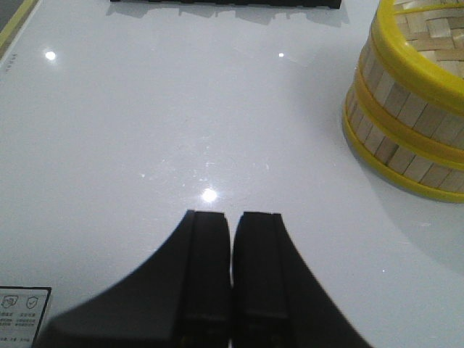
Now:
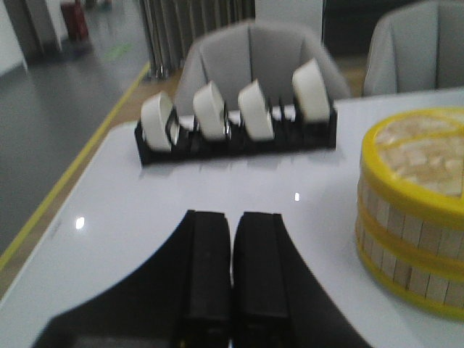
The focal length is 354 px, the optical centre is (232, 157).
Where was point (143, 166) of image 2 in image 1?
[112, 1]
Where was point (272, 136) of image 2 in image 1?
out of view
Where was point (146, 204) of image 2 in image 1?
[116, 49]
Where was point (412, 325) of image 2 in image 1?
[382, 198]
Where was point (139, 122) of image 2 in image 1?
out of view
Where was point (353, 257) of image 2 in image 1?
[337, 128]
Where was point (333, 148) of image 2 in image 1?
[337, 5]
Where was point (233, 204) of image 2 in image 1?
[216, 59]
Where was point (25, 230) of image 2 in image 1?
out of view
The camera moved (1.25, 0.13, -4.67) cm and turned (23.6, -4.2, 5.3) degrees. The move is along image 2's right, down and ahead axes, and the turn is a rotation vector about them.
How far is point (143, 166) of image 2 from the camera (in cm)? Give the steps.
Same point in image 1: (112, 1)
Lens distortion: small
Corrected for the turn = (112, 1) rotated by (-23.6, 4.2, -5.3) degrees = (143, 166)
Disparity in x = 143 − 143 = 0 px, too small to triangulate
Depth by eye ≈ 73.9 cm
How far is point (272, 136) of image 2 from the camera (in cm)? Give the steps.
Same point in image 1: out of view, so can't triangulate
Depth by eye ≈ 71.9 cm
